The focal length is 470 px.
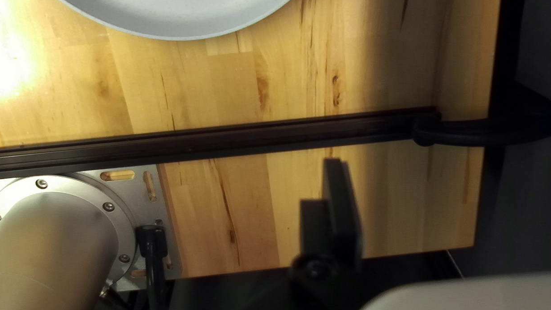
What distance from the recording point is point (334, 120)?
15.39 inches

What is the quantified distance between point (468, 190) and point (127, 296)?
0.34 m

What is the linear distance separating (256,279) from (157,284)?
0.11 m

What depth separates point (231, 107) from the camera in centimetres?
38.9

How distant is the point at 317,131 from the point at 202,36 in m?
0.12

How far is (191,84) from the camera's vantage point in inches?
14.95

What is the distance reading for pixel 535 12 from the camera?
445 millimetres

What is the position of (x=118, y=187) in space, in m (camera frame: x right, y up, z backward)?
(-0.134, -0.029, -0.410)

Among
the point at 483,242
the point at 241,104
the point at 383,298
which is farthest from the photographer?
the point at 483,242

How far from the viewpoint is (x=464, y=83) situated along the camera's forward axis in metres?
0.39

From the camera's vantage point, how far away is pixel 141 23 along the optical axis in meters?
0.34

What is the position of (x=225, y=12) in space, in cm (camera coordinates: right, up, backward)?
(-3.5, 10.2, -35.0)

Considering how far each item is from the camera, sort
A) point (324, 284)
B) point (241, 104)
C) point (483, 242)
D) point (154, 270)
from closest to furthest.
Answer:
point (324, 284)
point (241, 104)
point (154, 270)
point (483, 242)

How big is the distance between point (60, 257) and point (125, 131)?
4.46 inches

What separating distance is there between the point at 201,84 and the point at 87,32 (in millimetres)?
90

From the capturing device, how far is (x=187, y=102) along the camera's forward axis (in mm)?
386

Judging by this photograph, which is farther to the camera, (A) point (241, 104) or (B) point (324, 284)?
(A) point (241, 104)

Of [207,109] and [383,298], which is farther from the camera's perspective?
[207,109]

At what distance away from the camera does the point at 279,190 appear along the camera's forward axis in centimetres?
42.0

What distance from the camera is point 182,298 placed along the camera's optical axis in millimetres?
514

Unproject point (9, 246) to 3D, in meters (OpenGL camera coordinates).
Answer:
(-0.184, -0.063, -0.329)

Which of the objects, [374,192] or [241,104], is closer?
[241,104]

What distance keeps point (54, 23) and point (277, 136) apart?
18.5 cm
